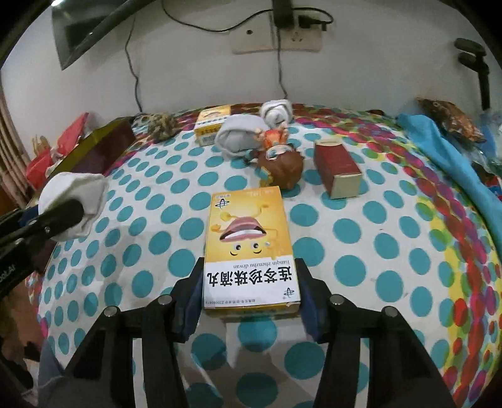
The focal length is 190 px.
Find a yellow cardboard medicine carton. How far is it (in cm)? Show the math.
Pixel: (249, 248)
Opposite edges: (205, 249), (292, 249)
Size in the image = 292 - 205 = 87 px
Physical size ≈ 5.1 cm
Depth = focal length × physical size / size in the image = 190 × 5.1 / 87 = 11.1 cm
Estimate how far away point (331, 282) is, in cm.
11.7
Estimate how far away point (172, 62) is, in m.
0.317
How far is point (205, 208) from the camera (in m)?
0.178
